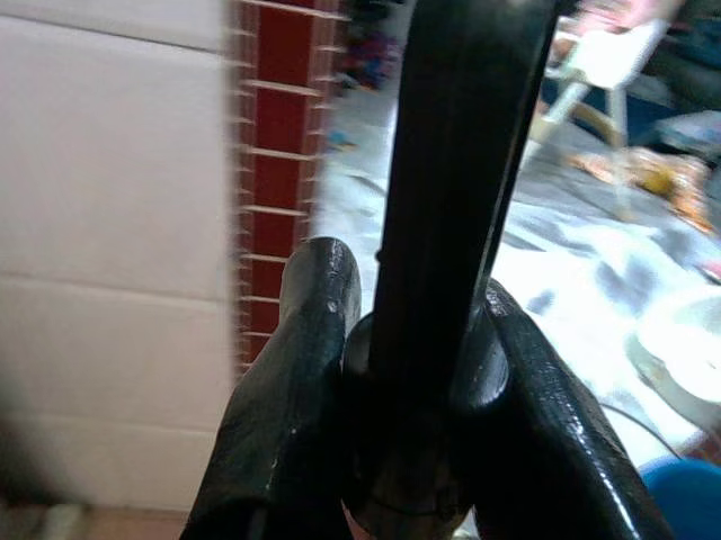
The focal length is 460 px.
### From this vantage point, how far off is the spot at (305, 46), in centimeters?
About 30 centimeters.

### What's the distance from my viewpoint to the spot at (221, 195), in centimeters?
Roughly 38 centimeters.

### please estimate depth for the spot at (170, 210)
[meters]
0.39 meters or so.

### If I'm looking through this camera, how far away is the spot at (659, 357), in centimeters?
112 centimeters.

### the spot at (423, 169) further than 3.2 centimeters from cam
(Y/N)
Y

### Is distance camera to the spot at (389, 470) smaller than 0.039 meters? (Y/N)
N

